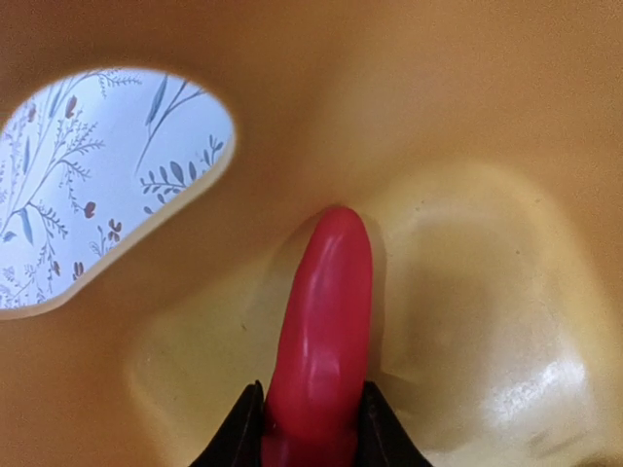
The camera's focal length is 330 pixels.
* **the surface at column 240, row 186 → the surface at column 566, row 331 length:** 12 cm
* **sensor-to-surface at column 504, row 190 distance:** 8 cm
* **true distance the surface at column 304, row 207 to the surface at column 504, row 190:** 6 cm
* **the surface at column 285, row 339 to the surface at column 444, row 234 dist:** 5 cm
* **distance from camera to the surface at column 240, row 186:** 11 cm
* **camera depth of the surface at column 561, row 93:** 8 cm
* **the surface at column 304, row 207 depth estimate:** 11 cm
